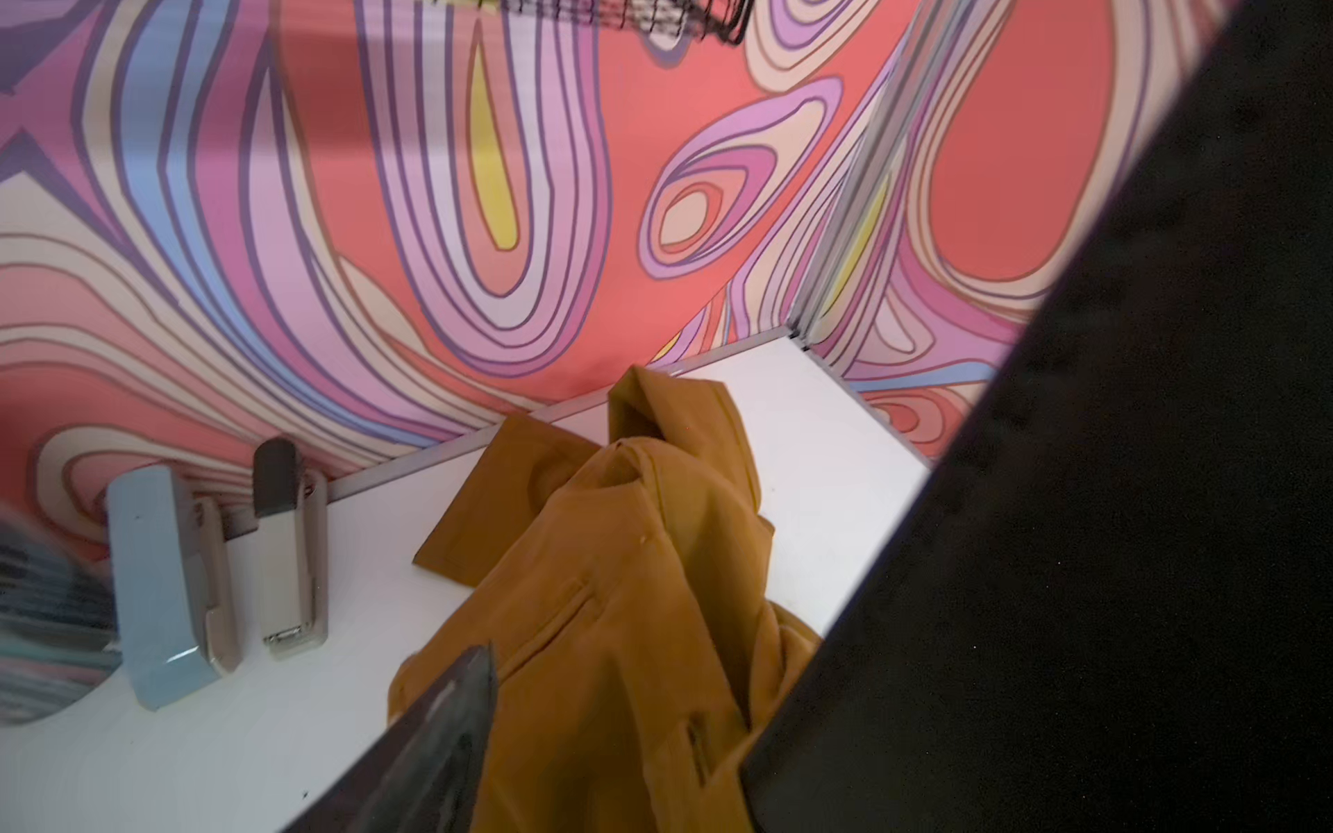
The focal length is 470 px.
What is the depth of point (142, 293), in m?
0.291
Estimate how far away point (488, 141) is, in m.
0.354
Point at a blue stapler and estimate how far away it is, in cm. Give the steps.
Pixel: (169, 550)
Edge pixels: (158, 465), (185, 695)
Span in the image = √((185 - 158)² + (695 - 465)²) = 232 px
Physical span ≈ 15.1 cm
Depth = focal length · physical span / span in the image = 470 · 15.1 / 232 = 30.6 cm
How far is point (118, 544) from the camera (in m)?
0.306
